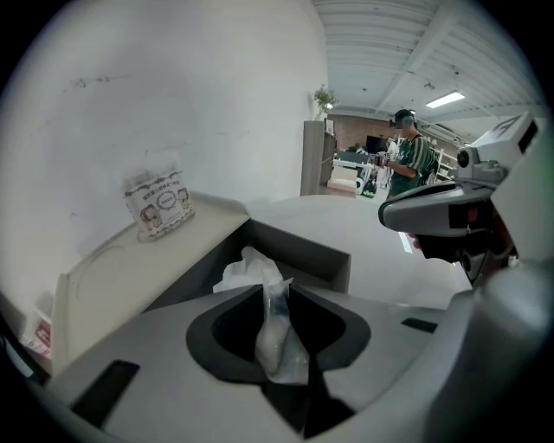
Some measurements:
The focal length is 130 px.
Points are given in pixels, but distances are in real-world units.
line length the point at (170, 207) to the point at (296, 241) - 14.1 cm.
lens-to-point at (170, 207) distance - 11.7 cm.
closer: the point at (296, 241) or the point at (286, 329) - The point at (286, 329).
